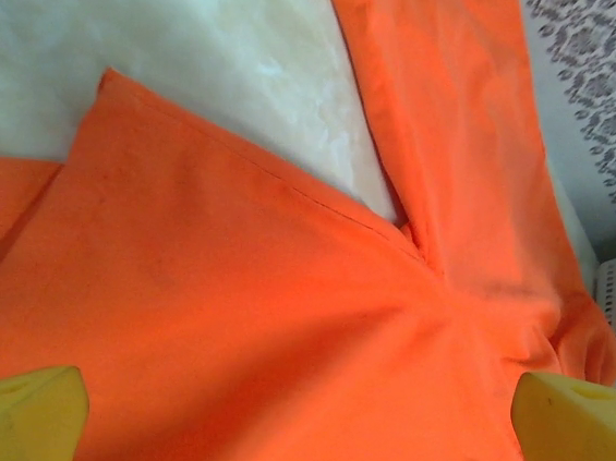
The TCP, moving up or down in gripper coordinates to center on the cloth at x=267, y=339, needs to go 6.2cm down.
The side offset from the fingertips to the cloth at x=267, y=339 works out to 1.5cm to the left.
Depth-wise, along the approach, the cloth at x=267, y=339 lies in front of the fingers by 9.2cm.
